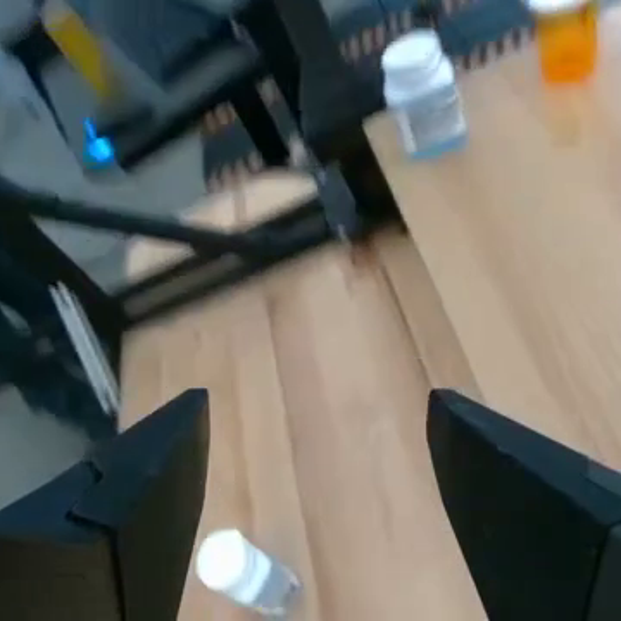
<question>Asked which side of the orange bottle at x=577, y=61 the white bottle at x=420, y=76 is on, which answer would be the truth, right or left?</question>
<answer>Left</answer>
<question>After a quarter turn clockwise, is the white bottle at x=420, y=76 below or above the orange bottle at x=577, y=61?</question>
<answer>Above</answer>
